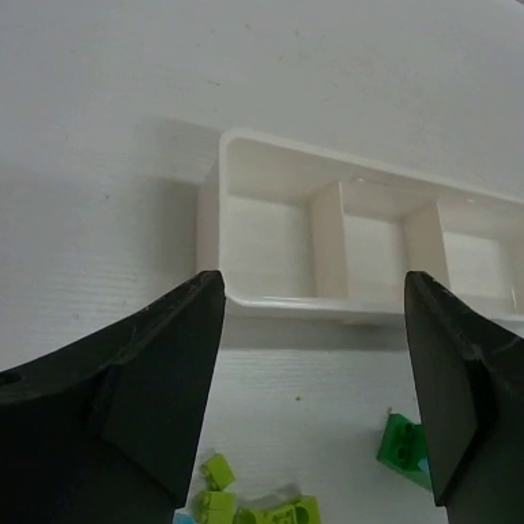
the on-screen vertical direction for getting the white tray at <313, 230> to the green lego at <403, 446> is down
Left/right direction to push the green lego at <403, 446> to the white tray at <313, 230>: left.
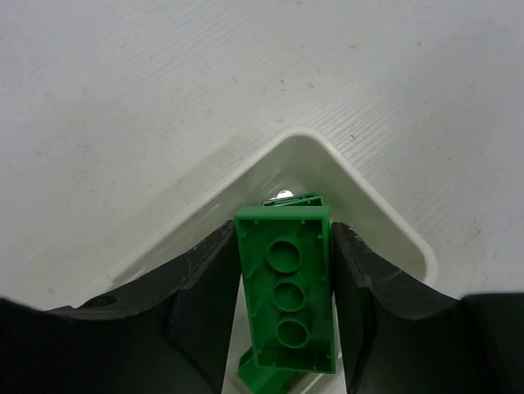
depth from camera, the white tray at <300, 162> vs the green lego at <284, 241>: farther
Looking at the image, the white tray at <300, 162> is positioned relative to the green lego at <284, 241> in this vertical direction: up.
